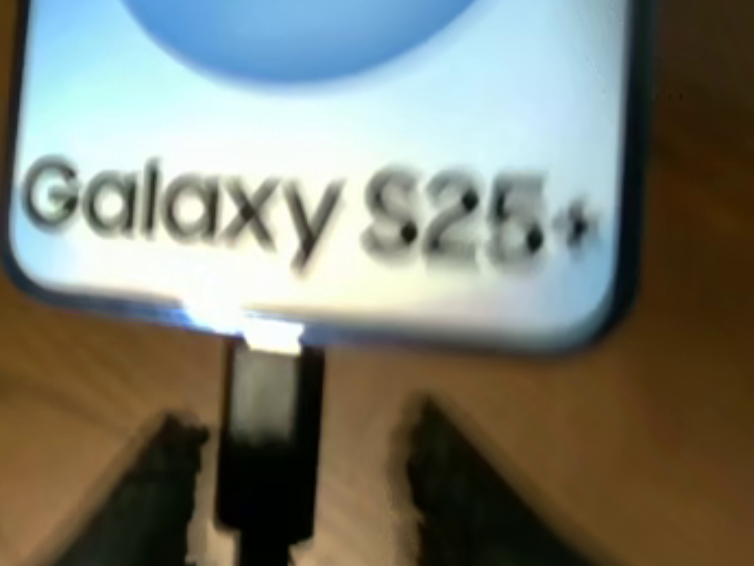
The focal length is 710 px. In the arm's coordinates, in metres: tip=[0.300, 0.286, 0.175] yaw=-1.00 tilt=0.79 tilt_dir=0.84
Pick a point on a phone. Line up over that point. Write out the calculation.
Phone: at (327, 151)
Going straight down, the gripper lands at: (279, 469)
Offset right in the image ≈ 0.012 m
Offset up in the image ≈ 0.032 m
Image right, in the arm's axes = (cos(yaw), sin(yaw)) = (cos(-1.00), sin(-1.00)) = (0.540, -0.841)
Image up, in the arm's axes = (-sin(yaw), cos(yaw)) = (0.841, 0.540)
Move = offset right * image right + offset up * image up = 0.012 * (0.540, -0.841) + 0.032 * (0.841, 0.540) = (0.033, 0.007) m
Goal = tip + move = (0.300, 0.286) + (0.033, 0.007) = (0.333, 0.293) m
Distance to move = sqrt(0.033^2 + 0.007^2) = 0.034 m
Lined up before the move (within 0.02 m)? 0.034 >= 0.02, so no
